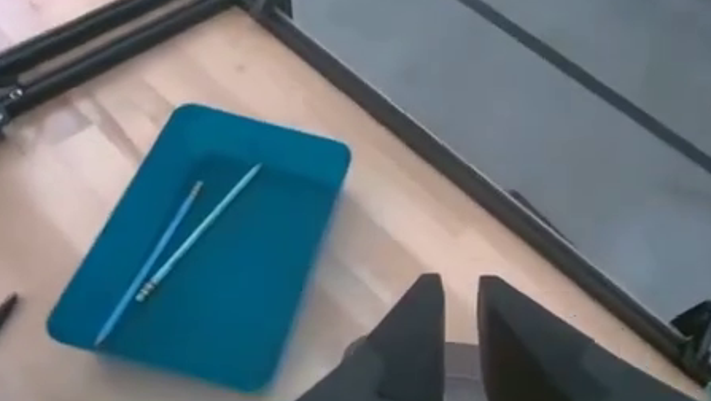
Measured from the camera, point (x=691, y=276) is 149 cm away.
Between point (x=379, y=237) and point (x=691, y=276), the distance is 140 cm.
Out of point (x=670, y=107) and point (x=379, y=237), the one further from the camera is point (x=670, y=107).
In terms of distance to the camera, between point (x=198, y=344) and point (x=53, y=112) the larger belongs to point (x=53, y=112).
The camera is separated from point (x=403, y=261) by 54 cm.
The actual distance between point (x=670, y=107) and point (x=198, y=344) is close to 198 cm.
